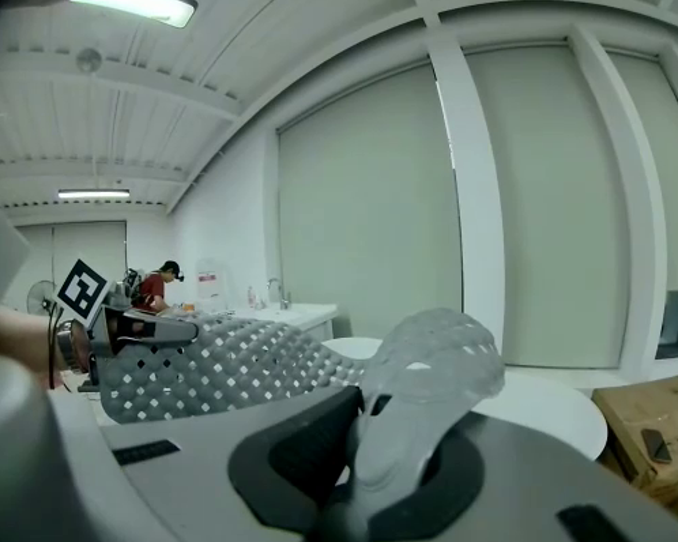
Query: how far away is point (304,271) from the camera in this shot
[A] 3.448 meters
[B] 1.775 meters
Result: B
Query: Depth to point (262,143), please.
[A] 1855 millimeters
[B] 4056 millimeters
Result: A
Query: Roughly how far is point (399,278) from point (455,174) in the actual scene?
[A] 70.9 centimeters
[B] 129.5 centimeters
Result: A
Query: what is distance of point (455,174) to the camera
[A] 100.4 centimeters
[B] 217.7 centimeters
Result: A
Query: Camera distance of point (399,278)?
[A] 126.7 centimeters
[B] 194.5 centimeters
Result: A
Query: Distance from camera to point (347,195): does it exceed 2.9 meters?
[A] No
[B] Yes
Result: A
